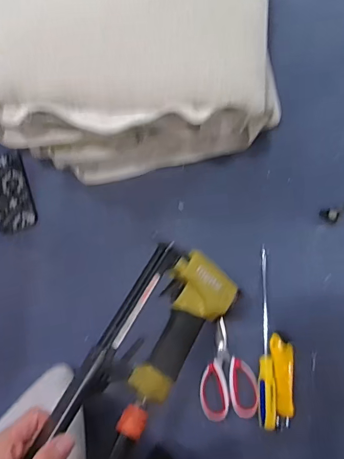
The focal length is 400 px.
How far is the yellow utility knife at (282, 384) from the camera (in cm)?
69.9
